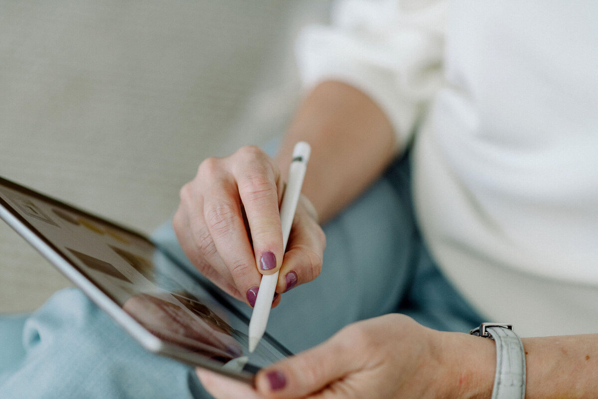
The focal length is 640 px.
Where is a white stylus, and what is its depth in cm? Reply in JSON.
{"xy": [287, 224], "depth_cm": 35.6}
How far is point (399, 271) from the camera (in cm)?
49.2
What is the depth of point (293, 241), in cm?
35.9
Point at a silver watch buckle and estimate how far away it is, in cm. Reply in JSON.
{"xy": [486, 333], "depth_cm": 35.2}
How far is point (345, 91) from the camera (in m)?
0.528
